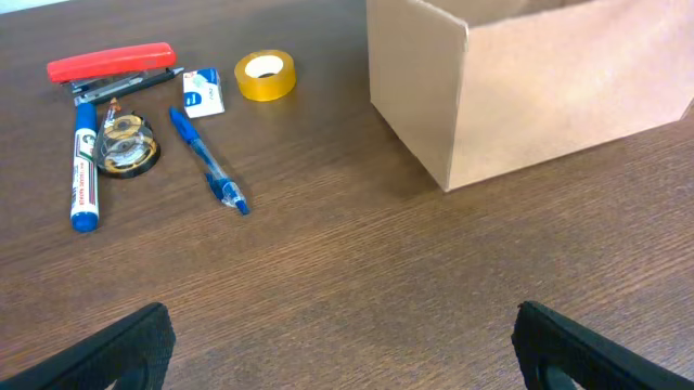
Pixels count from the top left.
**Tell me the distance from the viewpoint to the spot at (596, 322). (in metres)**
0.198 metres

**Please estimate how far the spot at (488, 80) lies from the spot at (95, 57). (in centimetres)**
33.2 centimetres

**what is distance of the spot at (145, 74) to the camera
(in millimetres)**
341 millimetres

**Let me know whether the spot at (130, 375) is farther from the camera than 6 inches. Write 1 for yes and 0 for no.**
0

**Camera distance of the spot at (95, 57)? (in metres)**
0.313 metres

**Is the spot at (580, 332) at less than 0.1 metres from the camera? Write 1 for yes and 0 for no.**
1

